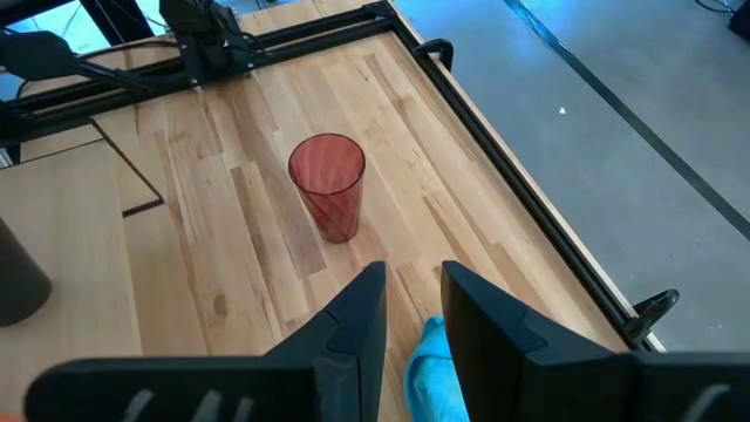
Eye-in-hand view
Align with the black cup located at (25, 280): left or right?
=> I'd say left.
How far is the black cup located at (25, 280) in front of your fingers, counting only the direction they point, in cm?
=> The black cup located at (25, 280) is 19.4 cm ahead.
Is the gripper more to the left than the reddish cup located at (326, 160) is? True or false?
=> false
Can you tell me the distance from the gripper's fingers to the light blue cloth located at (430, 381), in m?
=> The gap is 0.369 m.
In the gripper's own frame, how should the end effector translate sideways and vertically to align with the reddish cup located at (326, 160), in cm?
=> The alignment correction needed for the reddish cup located at (326, 160) in gripper coordinates is 8.3 cm left and 5.3 cm down.
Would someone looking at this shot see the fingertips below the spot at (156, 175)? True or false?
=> True.
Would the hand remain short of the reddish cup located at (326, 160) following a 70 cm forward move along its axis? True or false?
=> false
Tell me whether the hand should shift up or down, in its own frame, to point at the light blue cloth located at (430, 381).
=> In the gripper's frame, the vertical direction toward the light blue cloth located at (430, 381) is down.
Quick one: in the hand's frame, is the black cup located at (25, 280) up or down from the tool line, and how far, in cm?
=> In gripper coordinates, the vertical correction needed to align with the black cup located at (25, 280) is 11.7 cm down.
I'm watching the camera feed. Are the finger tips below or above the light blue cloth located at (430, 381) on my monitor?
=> The finger tips appear above the light blue cloth located at (430, 381) in the frame.
